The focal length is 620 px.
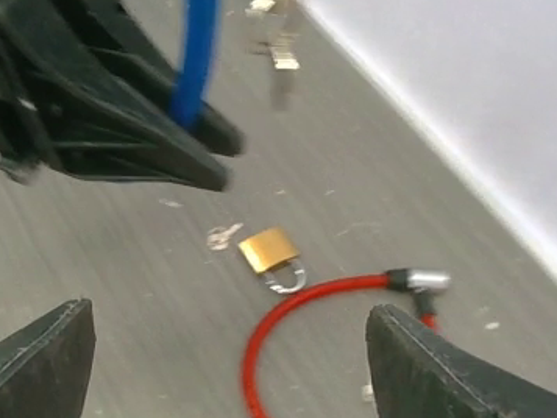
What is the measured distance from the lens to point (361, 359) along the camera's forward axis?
58.4 cm

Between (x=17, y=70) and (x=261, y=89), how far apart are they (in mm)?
573

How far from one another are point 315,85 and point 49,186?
362mm

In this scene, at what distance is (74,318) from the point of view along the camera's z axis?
131 millimetres

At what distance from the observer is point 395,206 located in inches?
27.76

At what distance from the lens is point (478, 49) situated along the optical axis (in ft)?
2.29

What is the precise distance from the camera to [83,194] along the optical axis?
0.65 metres

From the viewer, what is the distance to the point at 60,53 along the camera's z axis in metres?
0.23

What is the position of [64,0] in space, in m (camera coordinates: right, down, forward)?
(-0.085, -0.082, 0.242)

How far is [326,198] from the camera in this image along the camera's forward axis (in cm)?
69.5

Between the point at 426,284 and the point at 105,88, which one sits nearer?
the point at 105,88

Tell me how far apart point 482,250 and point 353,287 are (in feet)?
0.54

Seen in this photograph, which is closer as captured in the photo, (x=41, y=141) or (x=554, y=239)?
(x=41, y=141)

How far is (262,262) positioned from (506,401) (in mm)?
531

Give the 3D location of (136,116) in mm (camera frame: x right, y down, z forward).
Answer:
(-58, -38, 251)

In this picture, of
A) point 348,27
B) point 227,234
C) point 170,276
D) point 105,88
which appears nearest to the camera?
point 105,88

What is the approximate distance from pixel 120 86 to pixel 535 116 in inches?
21.21

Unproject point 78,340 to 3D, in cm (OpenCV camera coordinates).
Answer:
(-4.5, 3.0, 13.4)

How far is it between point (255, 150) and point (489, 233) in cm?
28.2

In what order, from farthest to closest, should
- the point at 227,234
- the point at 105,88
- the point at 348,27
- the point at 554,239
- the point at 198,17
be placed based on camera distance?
the point at 348,27 > the point at 554,239 > the point at 227,234 > the point at 105,88 > the point at 198,17

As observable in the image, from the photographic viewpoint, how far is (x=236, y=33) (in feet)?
2.77

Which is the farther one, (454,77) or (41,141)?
(454,77)

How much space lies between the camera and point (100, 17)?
24.7 centimetres
